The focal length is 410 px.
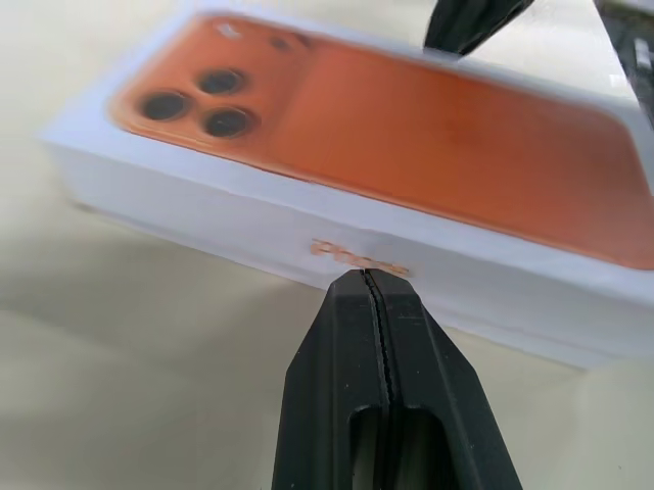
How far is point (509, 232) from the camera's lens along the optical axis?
92 millimetres

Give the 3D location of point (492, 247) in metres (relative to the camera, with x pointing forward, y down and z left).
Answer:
(0.088, 0.000, -0.036)

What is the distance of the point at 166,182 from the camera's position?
0.323 feet

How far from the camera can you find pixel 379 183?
0.10m

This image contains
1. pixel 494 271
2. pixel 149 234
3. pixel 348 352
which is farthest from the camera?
pixel 149 234

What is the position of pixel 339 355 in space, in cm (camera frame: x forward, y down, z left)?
(6.3, 1.7, -0.2)

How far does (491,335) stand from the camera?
11.7 centimetres

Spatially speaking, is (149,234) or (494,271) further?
(149,234)

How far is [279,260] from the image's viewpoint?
0.361 feet

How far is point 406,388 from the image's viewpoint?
0.06m

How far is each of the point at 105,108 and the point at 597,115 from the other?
145 millimetres

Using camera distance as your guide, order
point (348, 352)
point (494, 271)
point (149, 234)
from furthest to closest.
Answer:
1. point (149, 234)
2. point (494, 271)
3. point (348, 352)

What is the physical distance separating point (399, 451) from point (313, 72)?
103 millimetres

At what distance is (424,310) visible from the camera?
0.07 meters

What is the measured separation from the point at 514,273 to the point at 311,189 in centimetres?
4.9

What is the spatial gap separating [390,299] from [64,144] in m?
0.09

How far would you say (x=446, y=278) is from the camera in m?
0.10

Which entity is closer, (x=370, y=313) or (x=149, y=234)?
(x=370, y=313)

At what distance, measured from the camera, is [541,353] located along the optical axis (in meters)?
0.12

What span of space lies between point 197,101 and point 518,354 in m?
0.12

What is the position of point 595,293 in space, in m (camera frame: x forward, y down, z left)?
(0.087, 0.010, -0.059)

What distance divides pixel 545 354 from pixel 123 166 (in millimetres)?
128

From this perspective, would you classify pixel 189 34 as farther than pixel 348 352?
Yes
